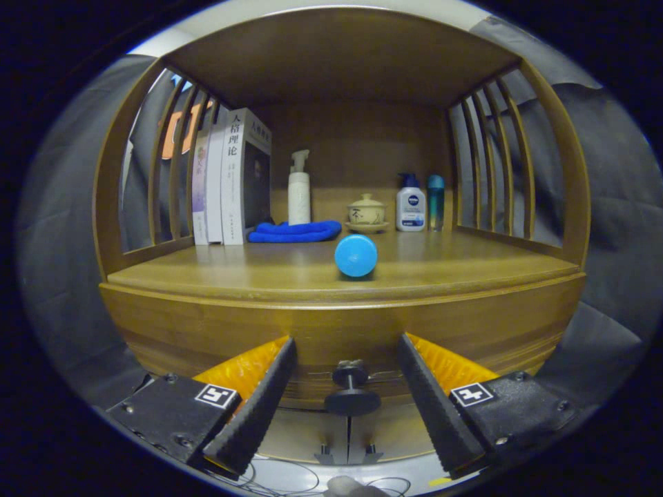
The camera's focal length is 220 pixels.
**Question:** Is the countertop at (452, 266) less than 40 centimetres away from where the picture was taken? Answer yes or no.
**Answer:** Yes

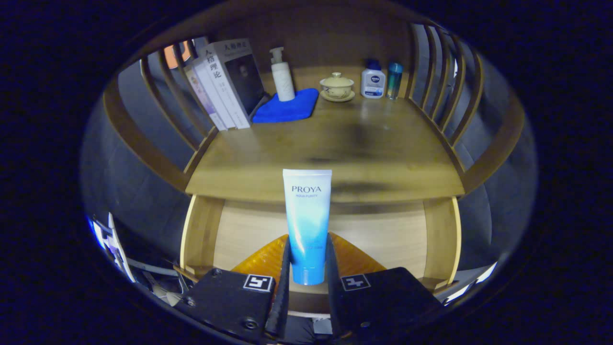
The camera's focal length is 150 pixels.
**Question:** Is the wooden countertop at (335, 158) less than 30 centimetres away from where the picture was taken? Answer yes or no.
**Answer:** Yes

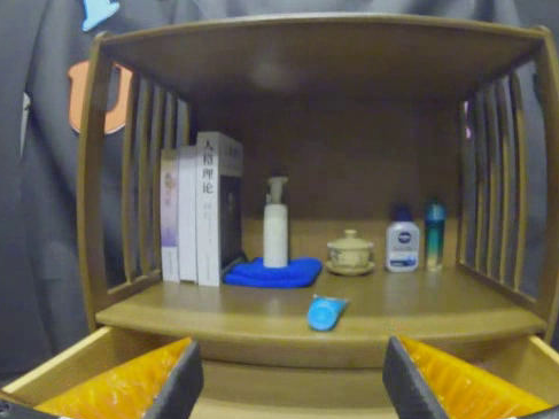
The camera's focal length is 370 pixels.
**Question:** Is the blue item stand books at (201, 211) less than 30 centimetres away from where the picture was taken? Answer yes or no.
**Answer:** No

